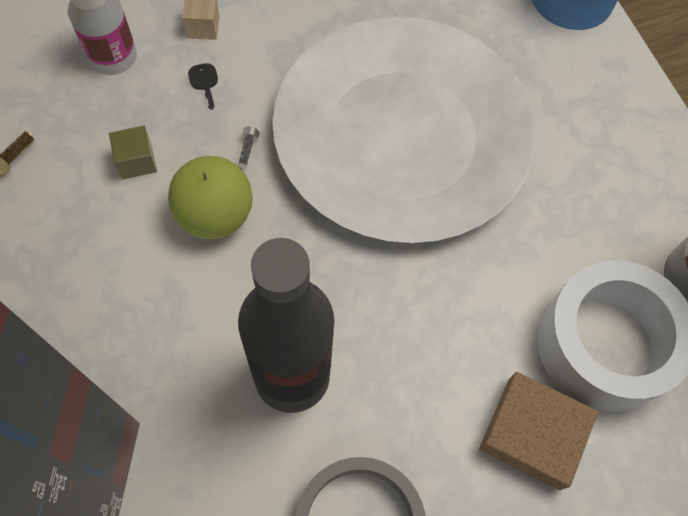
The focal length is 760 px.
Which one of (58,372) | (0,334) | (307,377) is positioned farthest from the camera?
(307,377)

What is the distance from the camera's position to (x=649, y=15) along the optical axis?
1.570 m

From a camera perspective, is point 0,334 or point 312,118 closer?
point 0,334

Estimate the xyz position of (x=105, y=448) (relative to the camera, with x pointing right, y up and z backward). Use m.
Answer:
(-0.157, -0.125, -0.499)

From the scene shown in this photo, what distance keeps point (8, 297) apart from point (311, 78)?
12.62 inches

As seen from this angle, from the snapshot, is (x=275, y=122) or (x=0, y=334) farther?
(x=275, y=122)

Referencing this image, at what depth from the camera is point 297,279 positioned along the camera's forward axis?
384mm

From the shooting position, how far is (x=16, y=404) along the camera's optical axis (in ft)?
1.153

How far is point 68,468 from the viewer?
17.03 inches

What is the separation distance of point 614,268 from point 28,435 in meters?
0.435

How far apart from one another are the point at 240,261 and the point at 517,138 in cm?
26.6

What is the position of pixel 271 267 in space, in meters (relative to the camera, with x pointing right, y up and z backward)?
(-0.037, -0.005, -0.386)

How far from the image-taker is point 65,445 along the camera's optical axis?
424 millimetres

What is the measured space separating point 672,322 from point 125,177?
0.463 metres

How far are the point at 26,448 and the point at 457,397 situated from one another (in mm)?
334

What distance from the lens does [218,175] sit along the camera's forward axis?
0.596m

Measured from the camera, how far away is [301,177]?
2.118 ft

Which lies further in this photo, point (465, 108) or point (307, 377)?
point (465, 108)

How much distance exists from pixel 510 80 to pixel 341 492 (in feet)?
1.278

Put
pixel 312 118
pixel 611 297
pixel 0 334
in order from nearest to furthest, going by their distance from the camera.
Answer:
pixel 0 334
pixel 611 297
pixel 312 118

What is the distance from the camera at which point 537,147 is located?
689 millimetres

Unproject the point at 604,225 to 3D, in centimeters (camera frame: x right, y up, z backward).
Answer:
(22.6, 2.8, -66.1)

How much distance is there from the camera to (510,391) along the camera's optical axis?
0.572 m
